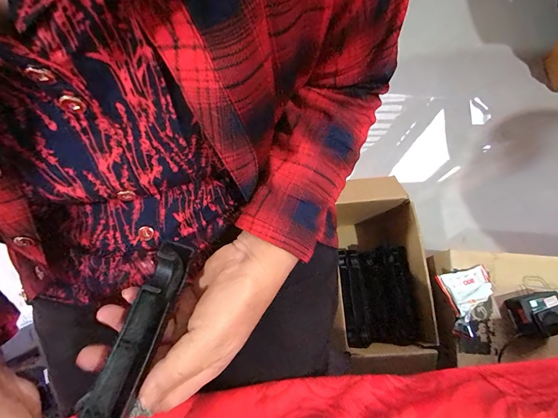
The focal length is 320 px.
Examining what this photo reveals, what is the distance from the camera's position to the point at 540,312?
1.928 ft

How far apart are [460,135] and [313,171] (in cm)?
155.3

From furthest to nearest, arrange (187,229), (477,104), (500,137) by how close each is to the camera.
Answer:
1. (477,104)
2. (500,137)
3. (187,229)

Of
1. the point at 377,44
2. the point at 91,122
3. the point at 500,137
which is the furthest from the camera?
the point at 500,137

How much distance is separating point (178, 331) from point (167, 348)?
1.4 cm

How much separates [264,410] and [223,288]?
6.70 inches

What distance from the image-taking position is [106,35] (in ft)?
0.496

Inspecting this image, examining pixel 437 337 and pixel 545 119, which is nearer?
pixel 437 337

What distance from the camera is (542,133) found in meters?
1.067

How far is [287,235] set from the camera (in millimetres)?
242

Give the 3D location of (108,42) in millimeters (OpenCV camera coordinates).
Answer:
(-82, -80, 154)

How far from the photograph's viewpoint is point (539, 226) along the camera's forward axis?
1057 millimetres

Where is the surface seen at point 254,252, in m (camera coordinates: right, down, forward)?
(-0.018, 0.033, 0.237)

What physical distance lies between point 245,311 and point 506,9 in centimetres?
164.1

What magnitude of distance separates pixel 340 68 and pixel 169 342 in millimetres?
254

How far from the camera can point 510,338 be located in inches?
23.94

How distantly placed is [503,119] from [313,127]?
1.302 metres

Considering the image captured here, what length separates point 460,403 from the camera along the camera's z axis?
31.2 cm

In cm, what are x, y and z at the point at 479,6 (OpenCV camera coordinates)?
(82.8, -83.7, 128.6)

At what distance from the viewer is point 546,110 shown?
1083mm

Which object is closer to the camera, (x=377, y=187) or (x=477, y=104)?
(x=377, y=187)

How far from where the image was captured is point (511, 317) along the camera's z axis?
61.8 cm
